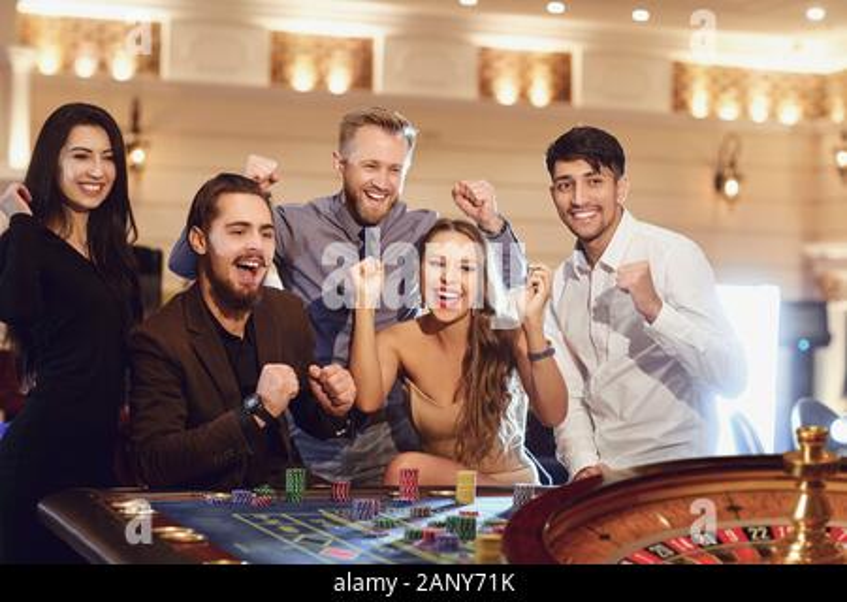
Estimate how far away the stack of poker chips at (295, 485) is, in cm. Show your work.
Endpoints: (295, 467), (295, 502)
Actual size ≈ 5.7 cm
Size in pixels = 502 − 467 = 35 px
Focal length ≈ 1440 px
Distance = focal length × actual size ÷ size in pixels = 1440 × 5.7 ÷ 35 = 234.5 cm
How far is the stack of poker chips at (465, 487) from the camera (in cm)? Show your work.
Endpoints: (467, 470), (464, 505)
Actual size ≈ 6.0 cm
Size in pixels = √((467 − 464)² + (505 − 470)²) = 35 px
Distance = focal length × actual size ÷ size in pixels = 1440 × 6.0 ÷ 35 = 246.9 cm
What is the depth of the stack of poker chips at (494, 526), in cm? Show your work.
Endpoints: (483, 525), (505, 527)
Actual size ≈ 3.4 cm
Size in pixels = √((505 − 483)² + (527 − 525)²) = 22 px
Distance = focal length × actual size ÷ size in pixels = 1440 × 3.4 ÷ 22 = 222.5 cm
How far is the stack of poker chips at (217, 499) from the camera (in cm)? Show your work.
Endpoints: (204, 499), (231, 498)
Actual size ≈ 4.4 cm
Size in pixels = √((231 − 204)² + (499 − 498)²) = 27 px
Distance = focal length × actual size ÷ size in pixels = 1440 × 4.4 ÷ 27 = 234.7 cm
